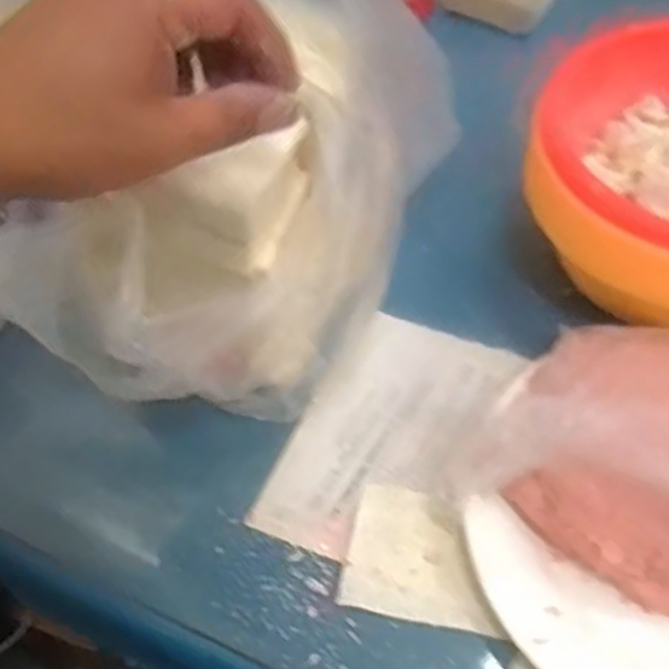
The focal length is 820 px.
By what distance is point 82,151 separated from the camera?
308 mm

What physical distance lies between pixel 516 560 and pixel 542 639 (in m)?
0.04

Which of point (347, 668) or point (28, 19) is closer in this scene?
point (28, 19)

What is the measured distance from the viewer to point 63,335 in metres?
0.43

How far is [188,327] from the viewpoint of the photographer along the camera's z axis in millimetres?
403

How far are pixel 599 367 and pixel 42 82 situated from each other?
1.009 feet

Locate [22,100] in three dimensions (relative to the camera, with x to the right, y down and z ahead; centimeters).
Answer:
(-10.7, -7.8, 29.9)

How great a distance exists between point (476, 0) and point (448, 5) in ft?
0.08

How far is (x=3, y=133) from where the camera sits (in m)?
0.30

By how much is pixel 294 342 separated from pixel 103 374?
0.332 ft

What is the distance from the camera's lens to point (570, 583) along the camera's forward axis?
407mm

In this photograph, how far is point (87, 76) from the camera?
30.2 centimetres

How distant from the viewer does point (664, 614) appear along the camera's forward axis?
38.8 centimetres

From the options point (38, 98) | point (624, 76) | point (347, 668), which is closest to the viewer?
point (38, 98)

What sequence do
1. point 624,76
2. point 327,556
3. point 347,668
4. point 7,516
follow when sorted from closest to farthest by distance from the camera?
point 347,668
point 327,556
point 7,516
point 624,76

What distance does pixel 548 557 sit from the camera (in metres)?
0.42

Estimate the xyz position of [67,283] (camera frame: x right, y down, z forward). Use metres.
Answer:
(-0.136, -0.024, 0.431)

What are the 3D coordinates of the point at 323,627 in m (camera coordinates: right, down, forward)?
(-0.006, 0.150, 0.404)

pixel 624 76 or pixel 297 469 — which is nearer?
pixel 297 469

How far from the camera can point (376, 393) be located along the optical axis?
19.49 inches

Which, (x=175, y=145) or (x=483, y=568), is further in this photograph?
(x=483, y=568)

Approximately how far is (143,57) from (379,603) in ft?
0.90

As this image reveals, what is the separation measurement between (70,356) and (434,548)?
8.51 inches
